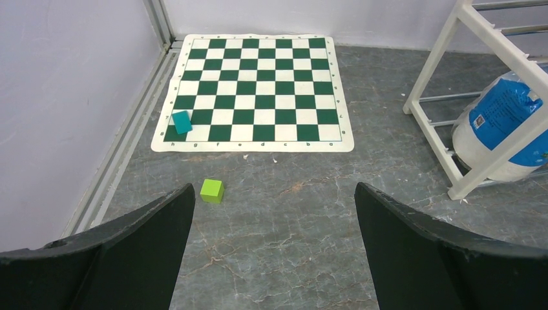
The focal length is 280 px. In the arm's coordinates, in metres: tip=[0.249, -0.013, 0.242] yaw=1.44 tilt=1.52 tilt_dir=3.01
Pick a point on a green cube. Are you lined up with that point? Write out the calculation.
Green cube: at (212, 190)
Going straight down, the gripper lands at: (277, 287)
Error right in the picture ≈ -0.088 m
Error up in the picture ≈ 0.119 m
Picture right, in the arm's axes = (cos(yaw), sin(yaw)) = (cos(1.44), sin(1.44)) = (0.130, 0.991)
Picture up, in the arm's axes = (-sin(yaw), cos(yaw)) = (-0.991, 0.130)
Move = error right × picture right + error up × picture up = -0.088 × (0.130, 0.991) + 0.119 × (-0.991, 0.130) = (-0.129, -0.072) m
Goal = tip + move = (0.249, -0.013) + (-0.129, -0.072) = (0.120, -0.085) m
Distance to move = √((-0.129)² + (-0.072)²) = 0.148 m
Lined up (within 0.02 m)? 0.148 ≥ 0.02, so no
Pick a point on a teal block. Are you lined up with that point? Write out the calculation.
Teal block: at (182, 122)
Going straight down, the gripper lands at: (277, 287)
Error right in the picture ≈ -0.157 m
Error up in the picture ≈ 0.251 m
Picture right, in the arm's axes = (cos(yaw), sin(yaw)) = (cos(1.44), sin(1.44)) = (0.130, 0.991)
Picture up, in the arm's axes = (-sin(yaw), cos(yaw)) = (-0.991, 0.130)
Move = error right × picture right + error up × picture up = -0.157 × (0.130, 0.991) + 0.251 × (-0.991, 0.130) = (-0.269, -0.123) m
Goal = tip + move = (0.249, -0.013) + (-0.269, -0.123) = (-0.020, -0.136) m
Distance to move = √((-0.269)² + (-0.123)²) = 0.296 m
Lined up (within 0.02 m)? 0.296 ≥ 0.02, so no
